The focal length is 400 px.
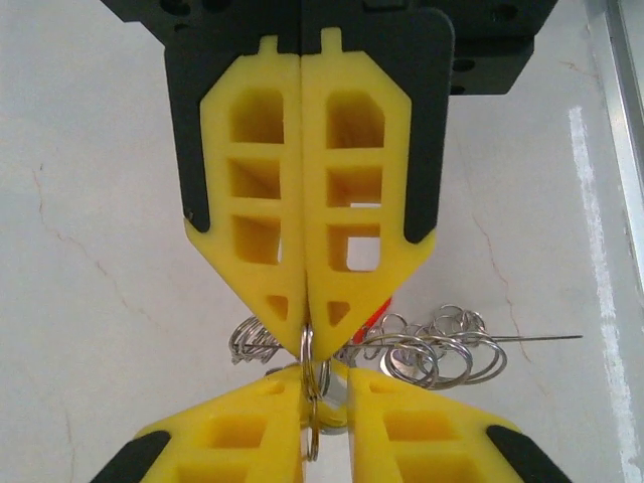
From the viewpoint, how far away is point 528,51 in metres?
0.098

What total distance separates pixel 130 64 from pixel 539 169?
0.363 m

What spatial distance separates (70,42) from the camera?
1.313 feet

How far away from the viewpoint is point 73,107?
384 millimetres

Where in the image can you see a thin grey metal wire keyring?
(314,404)

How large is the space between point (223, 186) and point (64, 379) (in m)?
0.348

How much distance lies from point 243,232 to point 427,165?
0.040 metres

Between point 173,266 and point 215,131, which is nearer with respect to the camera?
point 215,131

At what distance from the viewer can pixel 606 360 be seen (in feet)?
0.737

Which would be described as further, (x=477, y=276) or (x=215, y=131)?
(x=477, y=276)

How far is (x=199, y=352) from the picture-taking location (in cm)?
30.0

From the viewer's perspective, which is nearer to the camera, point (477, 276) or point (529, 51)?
point (529, 51)

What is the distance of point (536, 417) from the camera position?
0.230 meters

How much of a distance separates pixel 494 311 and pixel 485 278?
0.021 meters

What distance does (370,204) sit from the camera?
9.3 cm

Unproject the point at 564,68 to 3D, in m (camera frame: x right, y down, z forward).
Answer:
(0.159, -0.113, 0.257)

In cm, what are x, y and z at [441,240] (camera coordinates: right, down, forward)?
(7.9, 0.0, 26.2)

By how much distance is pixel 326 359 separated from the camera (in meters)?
0.088
